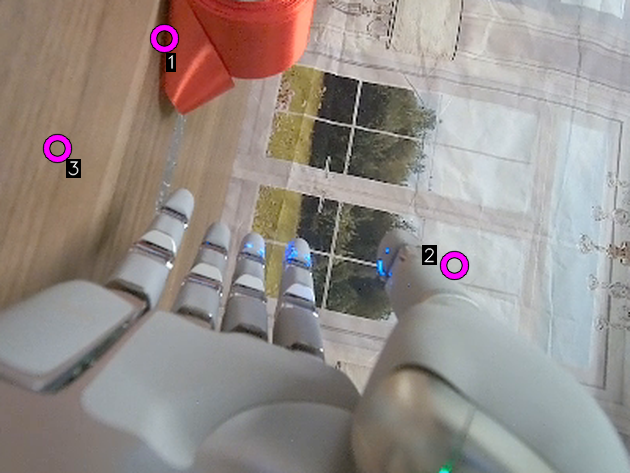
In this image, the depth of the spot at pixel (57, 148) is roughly 0.131 metres.
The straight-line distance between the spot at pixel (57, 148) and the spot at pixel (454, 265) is 0.529 metres.
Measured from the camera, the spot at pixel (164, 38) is 0.210 metres away.
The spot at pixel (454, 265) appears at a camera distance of 0.553 metres.
